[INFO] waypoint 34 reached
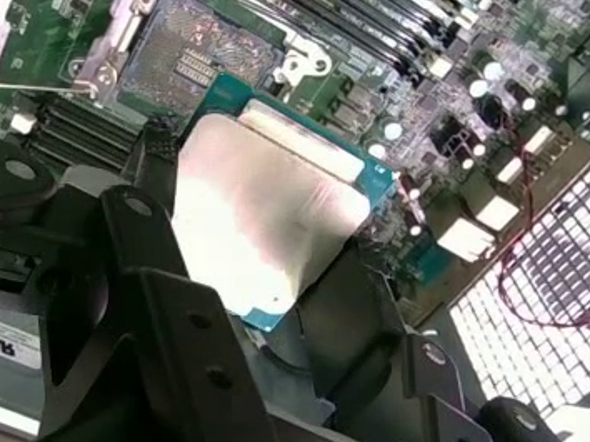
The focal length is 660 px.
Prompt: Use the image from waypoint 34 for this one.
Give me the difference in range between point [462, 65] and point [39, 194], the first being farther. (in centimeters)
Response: 21.6

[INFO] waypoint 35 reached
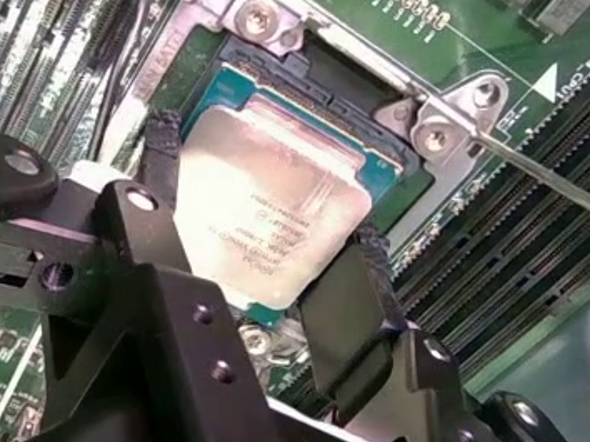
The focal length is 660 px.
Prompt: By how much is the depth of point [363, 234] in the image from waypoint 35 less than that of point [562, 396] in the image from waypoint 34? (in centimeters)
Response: 10.6

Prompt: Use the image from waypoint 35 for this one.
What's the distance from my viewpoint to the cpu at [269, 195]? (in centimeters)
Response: 14.5

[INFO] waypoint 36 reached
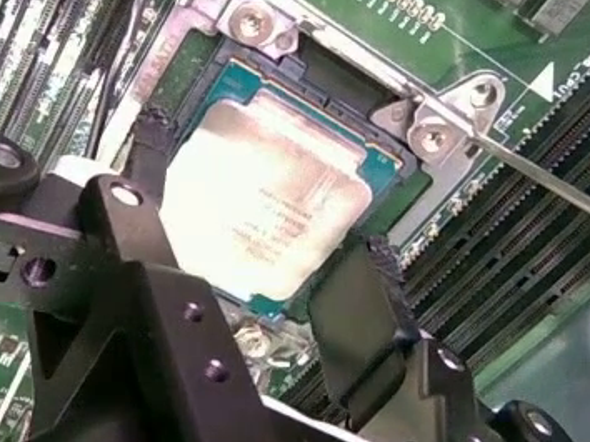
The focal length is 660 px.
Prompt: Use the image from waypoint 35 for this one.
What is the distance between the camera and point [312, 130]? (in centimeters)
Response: 14.5

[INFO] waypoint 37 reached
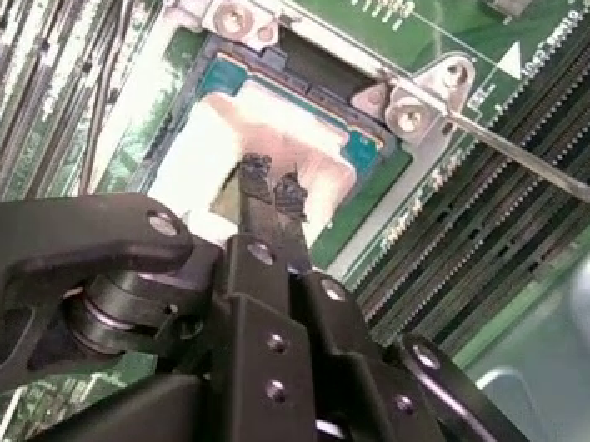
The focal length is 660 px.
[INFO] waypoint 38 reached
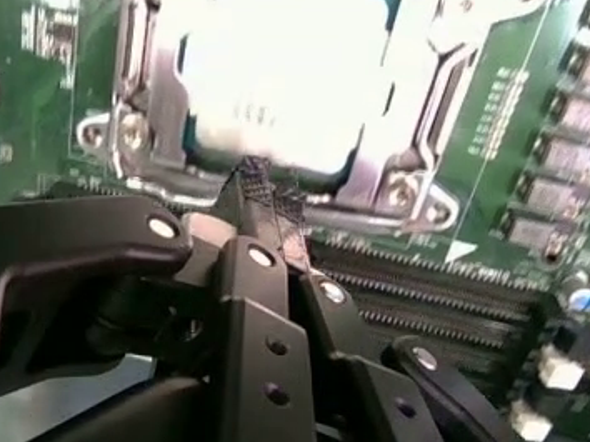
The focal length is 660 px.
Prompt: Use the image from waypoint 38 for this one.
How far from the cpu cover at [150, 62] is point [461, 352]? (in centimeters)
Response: 11.8

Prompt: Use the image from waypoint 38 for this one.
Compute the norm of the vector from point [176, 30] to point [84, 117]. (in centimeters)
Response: 3.7

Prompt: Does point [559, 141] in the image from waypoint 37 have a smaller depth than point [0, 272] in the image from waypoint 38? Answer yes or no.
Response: No

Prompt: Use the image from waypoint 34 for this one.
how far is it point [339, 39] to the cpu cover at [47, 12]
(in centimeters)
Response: 12.8

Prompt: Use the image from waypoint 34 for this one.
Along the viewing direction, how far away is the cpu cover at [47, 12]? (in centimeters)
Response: 28.0

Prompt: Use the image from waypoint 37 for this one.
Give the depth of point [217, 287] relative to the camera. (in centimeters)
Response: 10.9

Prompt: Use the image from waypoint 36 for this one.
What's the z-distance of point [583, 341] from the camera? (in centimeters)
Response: 18.0

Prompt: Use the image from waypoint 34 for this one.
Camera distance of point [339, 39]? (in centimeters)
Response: 30.0

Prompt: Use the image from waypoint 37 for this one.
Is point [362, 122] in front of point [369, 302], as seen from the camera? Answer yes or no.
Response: Yes

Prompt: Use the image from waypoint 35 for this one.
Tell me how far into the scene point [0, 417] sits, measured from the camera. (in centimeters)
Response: 19.4

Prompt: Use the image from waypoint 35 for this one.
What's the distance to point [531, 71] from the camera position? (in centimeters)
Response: 15.0

